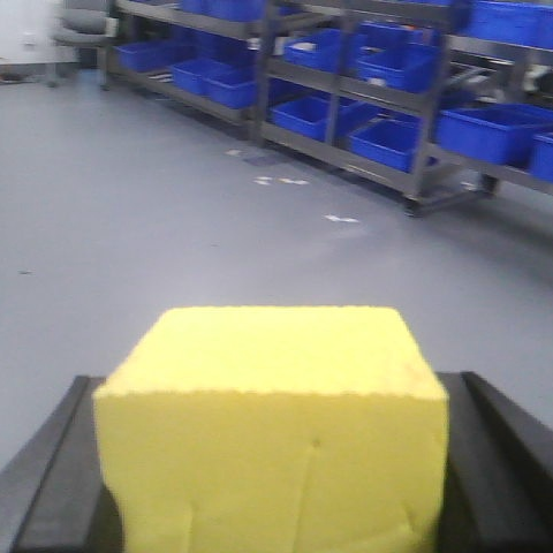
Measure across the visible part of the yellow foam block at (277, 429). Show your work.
True size ~ 5.1 cm
Edges: (96, 429), (447, 429)
Size in pixels = 447 - 96 = 351 px
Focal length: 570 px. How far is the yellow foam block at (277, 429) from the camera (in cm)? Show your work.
Distance from the camera = focal length * true size / size in pixels = 570 * 5.1 / 351 = 8.3 cm
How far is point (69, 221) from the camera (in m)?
2.464
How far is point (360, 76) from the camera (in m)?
3.283
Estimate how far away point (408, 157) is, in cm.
306.9
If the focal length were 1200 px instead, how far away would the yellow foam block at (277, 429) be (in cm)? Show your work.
Distance from the camera = focal length * true size / size in pixels = 1200 * 5.1 / 351 = 17.4 cm
